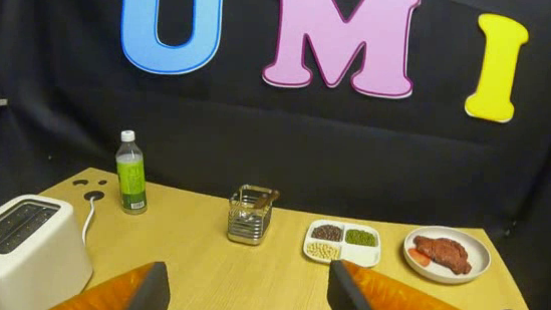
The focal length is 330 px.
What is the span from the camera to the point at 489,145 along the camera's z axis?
69.8 cm

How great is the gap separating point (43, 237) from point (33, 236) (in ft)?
0.045

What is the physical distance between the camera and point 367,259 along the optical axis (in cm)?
56.0

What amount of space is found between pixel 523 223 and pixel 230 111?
2.979 feet

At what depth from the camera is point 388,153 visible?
75.4 cm

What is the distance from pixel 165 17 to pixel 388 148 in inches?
26.30

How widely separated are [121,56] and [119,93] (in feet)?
0.399

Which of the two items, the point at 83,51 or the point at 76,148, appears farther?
the point at 76,148

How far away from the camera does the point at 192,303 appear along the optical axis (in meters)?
0.445

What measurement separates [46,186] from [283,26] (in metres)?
1.018

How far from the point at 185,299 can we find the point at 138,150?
38.8 centimetres

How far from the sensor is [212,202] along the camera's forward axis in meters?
0.792

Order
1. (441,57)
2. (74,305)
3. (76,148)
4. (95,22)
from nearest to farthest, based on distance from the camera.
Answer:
1. (74,305)
2. (441,57)
3. (95,22)
4. (76,148)

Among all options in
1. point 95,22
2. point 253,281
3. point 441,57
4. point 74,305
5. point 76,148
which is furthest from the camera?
point 76,148

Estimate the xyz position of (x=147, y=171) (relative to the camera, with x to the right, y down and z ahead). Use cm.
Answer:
(-37.3, 5.7, 90.7)

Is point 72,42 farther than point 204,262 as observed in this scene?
Yes

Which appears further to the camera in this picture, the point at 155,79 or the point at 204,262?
the point at 155,79

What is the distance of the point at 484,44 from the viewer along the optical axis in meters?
0.617

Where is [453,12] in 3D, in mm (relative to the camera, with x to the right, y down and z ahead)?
(414, -363, 606)

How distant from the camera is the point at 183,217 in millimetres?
706

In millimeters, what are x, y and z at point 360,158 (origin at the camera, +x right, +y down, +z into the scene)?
(205, 10, 771)

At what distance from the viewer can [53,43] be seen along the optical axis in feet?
2.686

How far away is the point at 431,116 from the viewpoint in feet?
2.310
